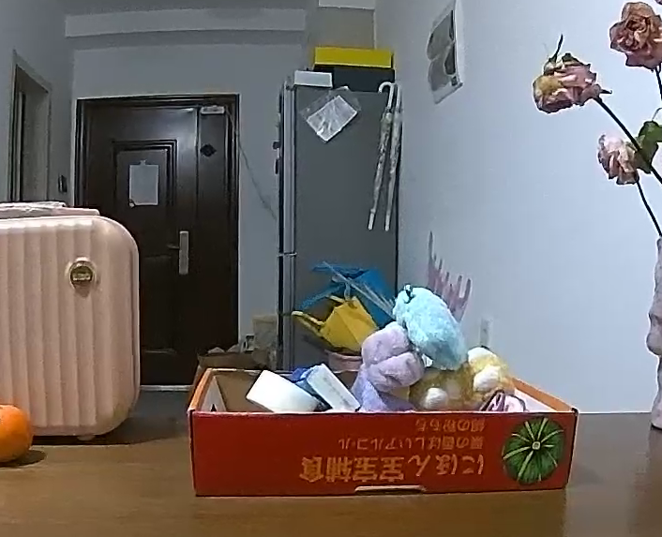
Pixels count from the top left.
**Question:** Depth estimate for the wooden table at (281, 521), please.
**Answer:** 0.49 metres.

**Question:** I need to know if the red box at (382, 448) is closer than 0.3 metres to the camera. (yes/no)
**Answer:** No.

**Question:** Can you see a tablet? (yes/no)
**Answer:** No.

